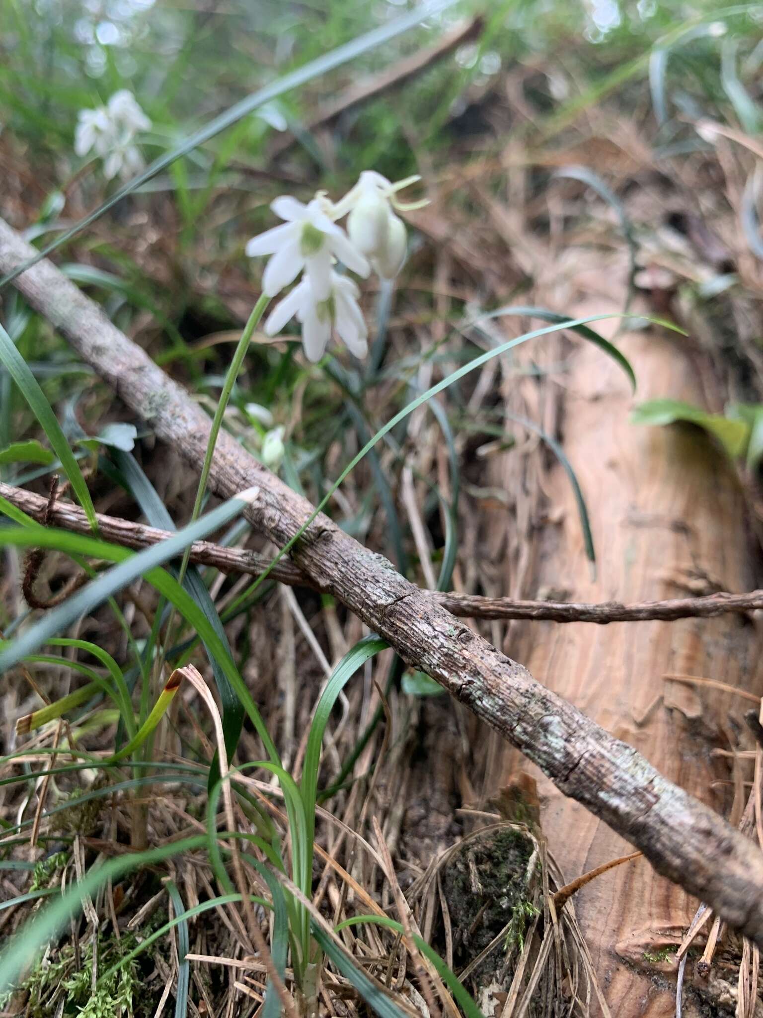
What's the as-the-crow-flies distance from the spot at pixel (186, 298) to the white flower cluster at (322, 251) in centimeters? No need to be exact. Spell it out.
Nine centimetres
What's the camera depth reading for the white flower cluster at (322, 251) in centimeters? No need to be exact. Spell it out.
Ten centimetres
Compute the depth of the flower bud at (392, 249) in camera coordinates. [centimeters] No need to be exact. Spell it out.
Ten centimetres
